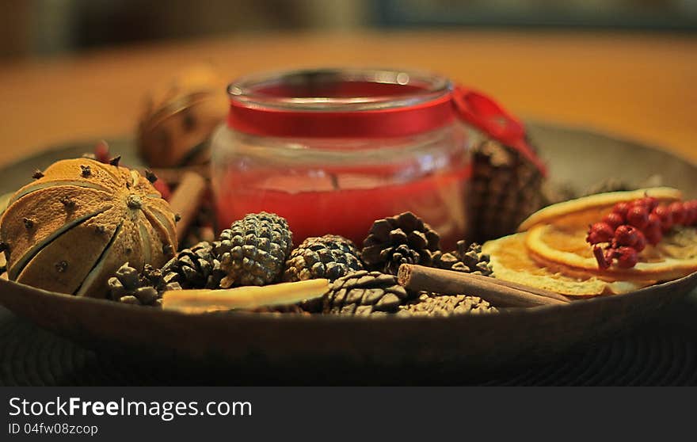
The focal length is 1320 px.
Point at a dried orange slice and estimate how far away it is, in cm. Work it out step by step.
Position in the image: (548, 276)
Endpoints: (481, 249), (654, 282)
Size in the image = sqrt((654 - 481)^2 + (282 - 249)^2) = 176 px
Actual size ≈ 6.4 cm
Depth = focal length * actual size / size in the image = 1320 * 6.4 / 176 = 48.0 cm
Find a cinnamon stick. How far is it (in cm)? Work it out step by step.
Position in the image: (470, 286)
Endpoints: (398, 273), (568, 302)
Size in the image = sqrt((568 - 398)^2 + (302 - 273)^2) = 172 px
Actual size ≈ 5.8 cm
Depth = focal length * actual size / size in the image = 1320 * 5.8 / 172 = 44.5 cm
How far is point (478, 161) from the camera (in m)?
0.568
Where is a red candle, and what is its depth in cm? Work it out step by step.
Position in the image: (352, 150)
Endpoints: (214, 154), (525, 142)
Size in the image = sqrt((525 - 214)^2 + (154 - 142)^2) = 311 px
Actual size ≈ 11.9 cm
Depth = focal length * actual size / size in the image = 1320 * 11.9 / 311 = 50.5 cm
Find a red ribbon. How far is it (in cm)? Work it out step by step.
Position in the image: (386, 122)
Endpoints: (227, 120), (522, 124)
Size in the image = sqrt((522 - 227)^2 + (124 - 120)^2) = 295 px
Actual size ≈ 11.2 cm
Depth = focal length * actual size / size in the image = 1320 * 11.2 / 295 = 50.1 cm
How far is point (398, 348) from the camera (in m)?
0.398
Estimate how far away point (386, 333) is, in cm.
39.1
